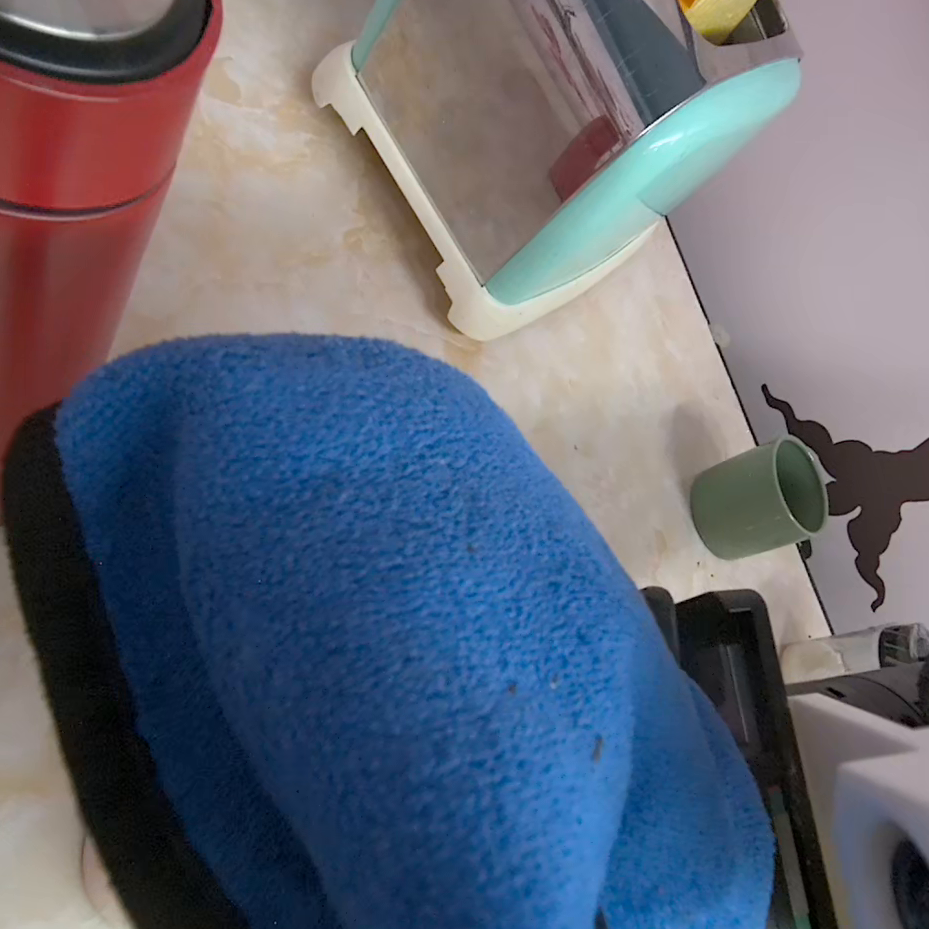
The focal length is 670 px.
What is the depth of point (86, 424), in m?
0.09
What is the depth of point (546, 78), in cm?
34.1
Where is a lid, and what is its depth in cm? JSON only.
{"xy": [112, 33], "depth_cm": 10.5}
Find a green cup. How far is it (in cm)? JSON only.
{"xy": [758, 499], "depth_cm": 51.5}
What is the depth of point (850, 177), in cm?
59.7
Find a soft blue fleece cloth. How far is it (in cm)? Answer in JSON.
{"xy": [445, 758], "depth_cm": 7.0}
